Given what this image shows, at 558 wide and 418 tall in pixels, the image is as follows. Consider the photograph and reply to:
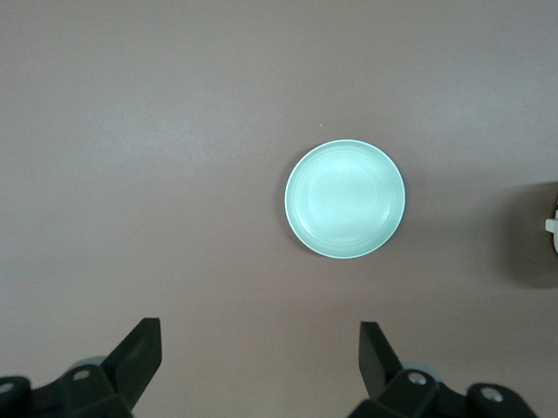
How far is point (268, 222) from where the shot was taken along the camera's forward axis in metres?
0.552

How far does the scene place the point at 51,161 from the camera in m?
0.550

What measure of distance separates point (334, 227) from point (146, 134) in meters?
0.335

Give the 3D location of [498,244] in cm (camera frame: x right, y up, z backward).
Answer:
(34.6, -4.9, -53.6)

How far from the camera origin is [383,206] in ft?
1.743

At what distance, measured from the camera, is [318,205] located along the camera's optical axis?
0.540 meters

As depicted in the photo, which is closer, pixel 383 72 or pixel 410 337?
pixel 383 72

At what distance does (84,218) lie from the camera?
561 millimetres

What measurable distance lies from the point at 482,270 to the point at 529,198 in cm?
13.3

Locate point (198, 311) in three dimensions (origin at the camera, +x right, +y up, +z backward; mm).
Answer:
(-141, -167, -574)

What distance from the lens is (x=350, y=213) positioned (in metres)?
0.539

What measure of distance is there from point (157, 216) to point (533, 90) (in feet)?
2.008

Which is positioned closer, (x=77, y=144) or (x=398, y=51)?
(x=398, y=51)

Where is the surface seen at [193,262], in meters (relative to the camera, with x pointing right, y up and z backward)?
(-0.148, -0.082, -0.564)

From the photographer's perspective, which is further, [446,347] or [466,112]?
[446,347]

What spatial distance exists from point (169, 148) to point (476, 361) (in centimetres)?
61.7

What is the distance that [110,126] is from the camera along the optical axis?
537 mm

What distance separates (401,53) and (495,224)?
0.304 metres

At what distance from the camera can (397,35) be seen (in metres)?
0.502

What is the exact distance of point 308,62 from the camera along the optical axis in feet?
1.683

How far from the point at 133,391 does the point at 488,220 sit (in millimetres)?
564
